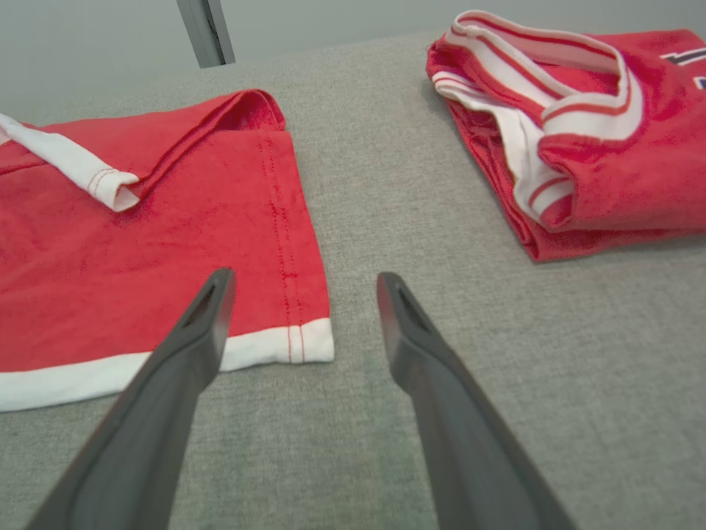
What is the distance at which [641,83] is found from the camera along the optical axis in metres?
0.204

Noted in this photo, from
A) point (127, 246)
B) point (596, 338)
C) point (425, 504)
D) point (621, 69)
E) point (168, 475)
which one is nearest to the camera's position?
point (168, 475)

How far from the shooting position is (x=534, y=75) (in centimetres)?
19.7

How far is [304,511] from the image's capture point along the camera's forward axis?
0.111 metres

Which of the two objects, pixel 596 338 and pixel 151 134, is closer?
pixel 596 338

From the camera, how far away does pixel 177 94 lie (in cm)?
28.2

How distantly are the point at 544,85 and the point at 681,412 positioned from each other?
0.157 meters

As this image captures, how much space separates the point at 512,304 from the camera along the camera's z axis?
0.152 m

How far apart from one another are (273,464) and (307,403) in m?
0.023

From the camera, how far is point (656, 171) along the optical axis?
0.478 feet

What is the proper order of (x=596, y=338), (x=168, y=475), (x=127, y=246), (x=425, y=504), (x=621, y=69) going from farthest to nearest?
(x=621, y=69) → (x=127, y=246) → (x=596, y=338) → (x=425, y=504) → (x=168, y=475)

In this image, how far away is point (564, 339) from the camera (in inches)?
5.64

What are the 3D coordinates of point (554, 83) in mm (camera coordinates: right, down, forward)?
(102, -92, 191)

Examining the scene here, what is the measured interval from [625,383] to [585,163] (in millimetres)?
81

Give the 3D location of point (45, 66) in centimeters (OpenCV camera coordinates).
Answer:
(-50.8, -33.0, 52.0)

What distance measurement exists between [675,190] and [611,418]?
0.290 feet

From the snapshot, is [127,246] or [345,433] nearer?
[345,433]

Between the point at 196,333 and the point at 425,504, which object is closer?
the point at 196,333

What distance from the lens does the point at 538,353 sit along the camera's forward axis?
0.460ft

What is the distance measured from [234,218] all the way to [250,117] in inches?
3.13

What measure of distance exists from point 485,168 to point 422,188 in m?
0.034

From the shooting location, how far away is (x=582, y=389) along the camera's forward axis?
13.3 cm

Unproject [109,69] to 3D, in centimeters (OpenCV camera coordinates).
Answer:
(-40.3, -32.7, 54.3)
